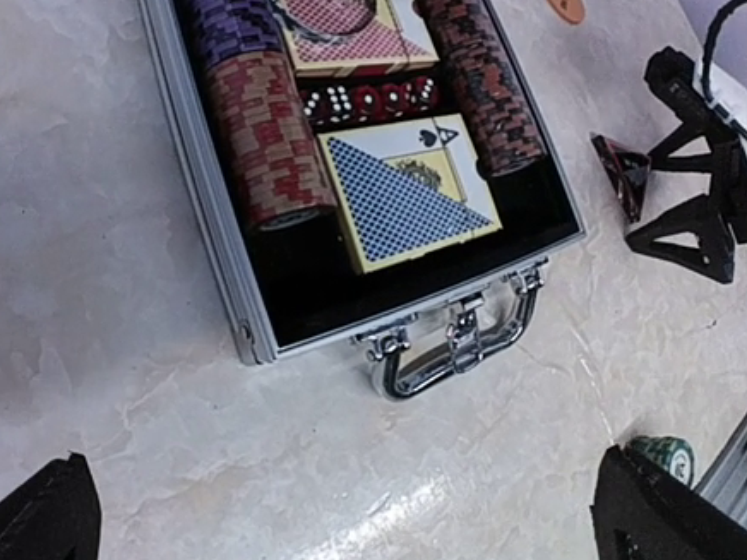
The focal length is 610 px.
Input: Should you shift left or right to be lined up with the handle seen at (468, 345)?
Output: right
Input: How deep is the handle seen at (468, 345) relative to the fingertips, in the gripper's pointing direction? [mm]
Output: 159
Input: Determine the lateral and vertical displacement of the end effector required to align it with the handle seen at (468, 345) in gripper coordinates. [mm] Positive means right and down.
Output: 63, 101
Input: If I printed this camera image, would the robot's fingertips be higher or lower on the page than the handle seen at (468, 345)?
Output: lower
